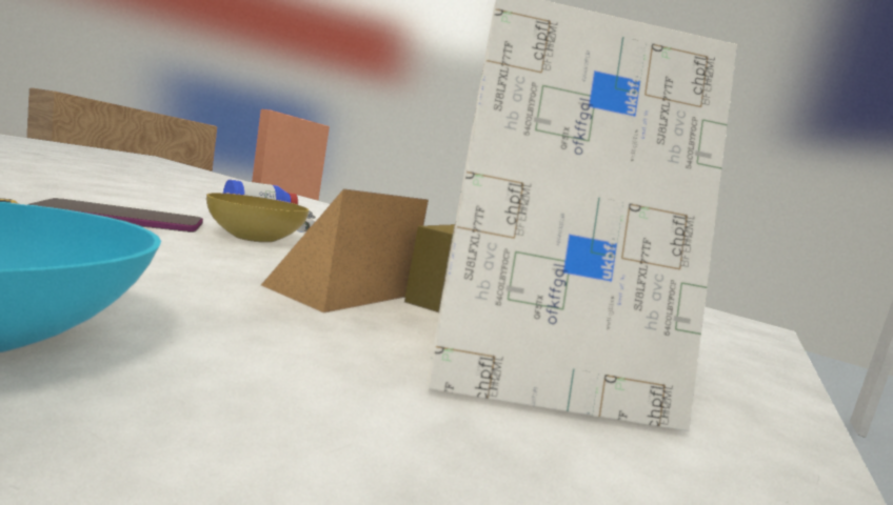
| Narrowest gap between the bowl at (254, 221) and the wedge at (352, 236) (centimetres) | 11.2 centimeters |
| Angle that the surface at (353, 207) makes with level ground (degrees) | 90° |
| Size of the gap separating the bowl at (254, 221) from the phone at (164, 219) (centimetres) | 1.8 centimeters |
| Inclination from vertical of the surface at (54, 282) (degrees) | 19° |
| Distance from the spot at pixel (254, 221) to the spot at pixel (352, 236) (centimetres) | 20.3 centimeters |
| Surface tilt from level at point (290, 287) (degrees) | 90° |
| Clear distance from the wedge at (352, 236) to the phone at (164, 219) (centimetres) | 18.8 centimeters |
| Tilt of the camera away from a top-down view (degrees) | 81° |
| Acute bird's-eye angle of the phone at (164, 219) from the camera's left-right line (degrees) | 22° |
